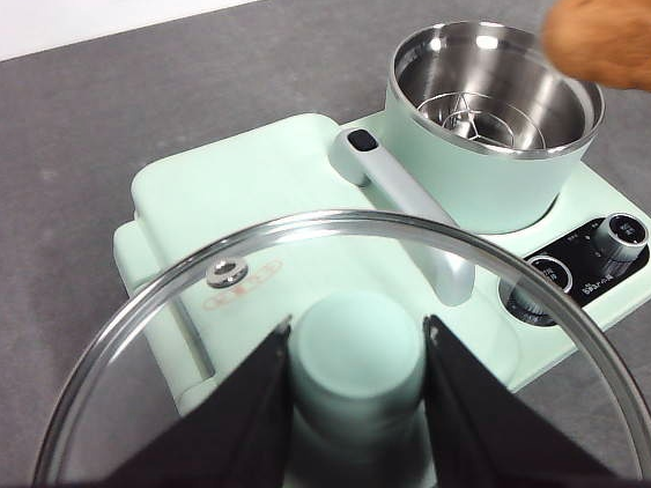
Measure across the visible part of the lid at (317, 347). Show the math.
Actual span ≈ 15.2 cm
Edges: (89, 346), (613, 350)
Span in pixels = √((613 - 89)² + (350 - 346)²) = 524 px
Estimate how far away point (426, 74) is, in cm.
42.9
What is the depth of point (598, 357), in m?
0.157
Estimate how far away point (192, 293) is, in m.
0.314
